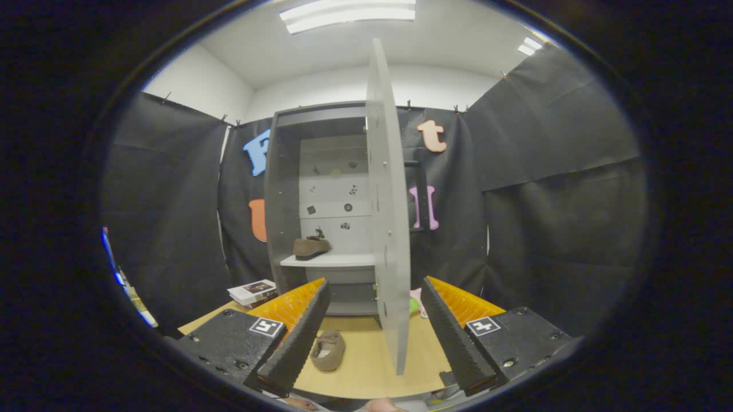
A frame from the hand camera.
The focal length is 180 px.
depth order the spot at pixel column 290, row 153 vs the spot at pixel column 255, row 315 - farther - The spot at pixel column 290, row 153
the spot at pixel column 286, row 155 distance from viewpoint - 608 mm
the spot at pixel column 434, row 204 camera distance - 1050 mm
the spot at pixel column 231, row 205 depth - 888 mm
